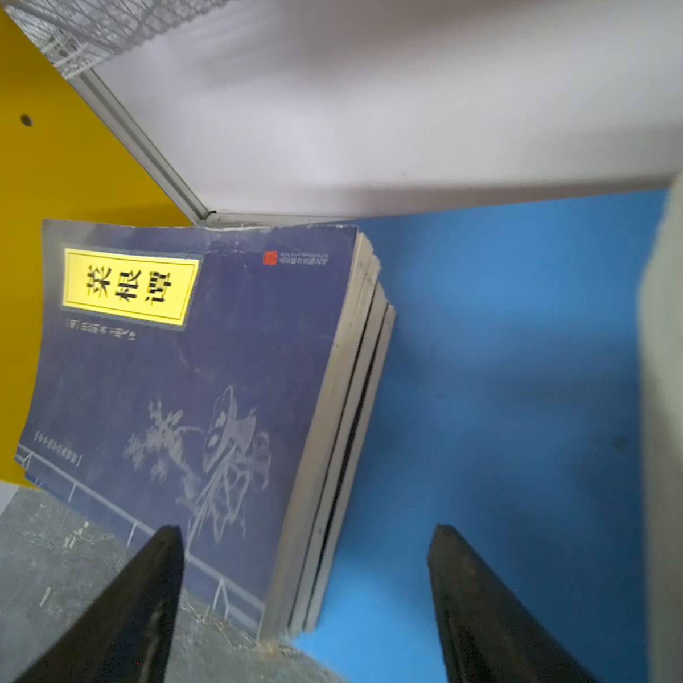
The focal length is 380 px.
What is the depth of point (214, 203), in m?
0.63
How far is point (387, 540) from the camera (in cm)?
14.4
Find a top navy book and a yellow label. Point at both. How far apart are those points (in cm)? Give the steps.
Top navy book: pixel (190, 319), depth ≈ 17.2 cm
Yellow label: pixel (130, 286), depth ≈ 19.8 cm
Difference across the image ≈ 4.3 cm
Depth difference = 19.8 - 17.2 = 2.6 cm
Distance = √(difference across the image² + depth difference²) = √(4.3² + 2.6²) = 5.0 cm
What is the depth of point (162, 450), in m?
0.16
